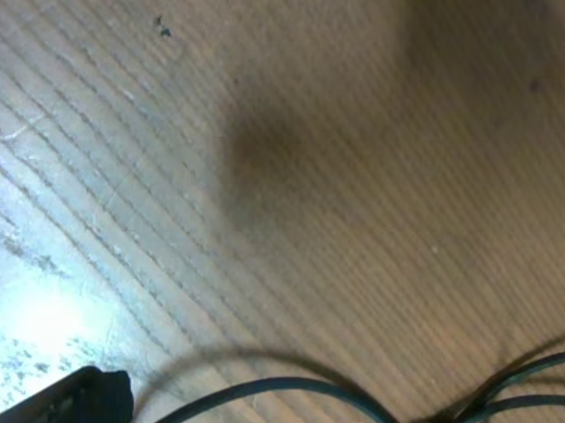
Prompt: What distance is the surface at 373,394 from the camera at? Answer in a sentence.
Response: In camera coordinates, the surface at 373,394 has a depth of 19.2 centimetres.

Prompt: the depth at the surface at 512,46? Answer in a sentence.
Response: From the viewpoint of this photo, the surface at 512,46 is 16.6 centimetres away.

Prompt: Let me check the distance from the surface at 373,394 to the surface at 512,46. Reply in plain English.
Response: Straight-line distance, the surface at 373,394 to the surface at 512,46: 14.5 centimetres.

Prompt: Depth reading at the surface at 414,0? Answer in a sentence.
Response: As far as I can tell, the surface at 414,0 is 16.0 centimetres from the camera.

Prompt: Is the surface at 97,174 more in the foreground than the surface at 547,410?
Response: yes

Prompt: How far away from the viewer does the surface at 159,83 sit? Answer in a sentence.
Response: The surface at 159,83 lies at roughly 15.9 centimetres from the camera.

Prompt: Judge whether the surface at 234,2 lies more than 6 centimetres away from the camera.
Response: yes

